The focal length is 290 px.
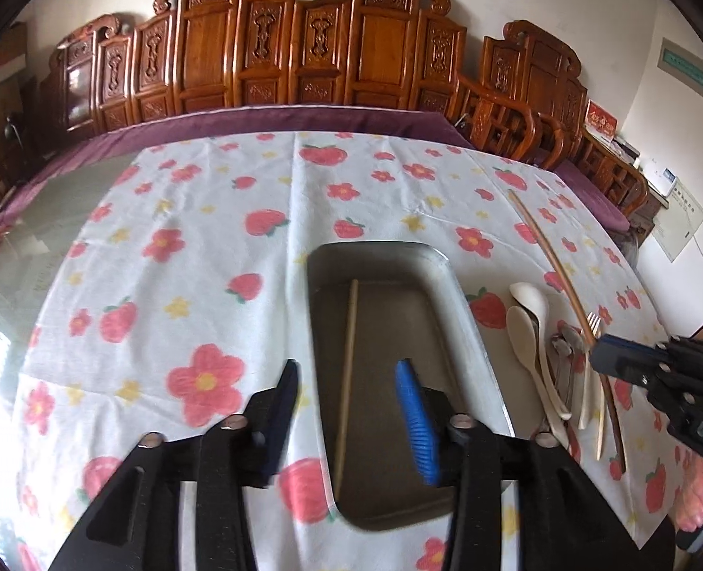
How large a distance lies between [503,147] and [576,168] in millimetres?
757

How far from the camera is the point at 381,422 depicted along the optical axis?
0.20 m

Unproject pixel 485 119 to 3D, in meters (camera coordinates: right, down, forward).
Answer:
(0.463, -0.579, 0.812)

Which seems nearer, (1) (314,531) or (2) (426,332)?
(1) (314,531)

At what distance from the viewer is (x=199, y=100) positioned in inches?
34.95

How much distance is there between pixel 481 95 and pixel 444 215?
2.597ft

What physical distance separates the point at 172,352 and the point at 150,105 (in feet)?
4.11

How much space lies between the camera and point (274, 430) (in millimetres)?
78

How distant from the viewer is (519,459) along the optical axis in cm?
6.2

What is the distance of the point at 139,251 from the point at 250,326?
18.6 cm

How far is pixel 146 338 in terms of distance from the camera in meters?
0.22

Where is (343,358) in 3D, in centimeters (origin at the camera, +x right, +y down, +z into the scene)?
(-0.7, 5.9, 23.2)

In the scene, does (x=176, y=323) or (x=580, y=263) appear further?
(x=580, y=263)

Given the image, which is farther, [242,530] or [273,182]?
[273,182]

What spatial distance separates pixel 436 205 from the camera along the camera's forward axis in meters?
0.39

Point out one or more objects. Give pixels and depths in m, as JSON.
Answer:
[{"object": "metal tray", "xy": [480, 351], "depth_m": 0.192}]

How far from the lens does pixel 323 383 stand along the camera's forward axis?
0.22m

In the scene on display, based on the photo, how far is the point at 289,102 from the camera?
0.97 meters
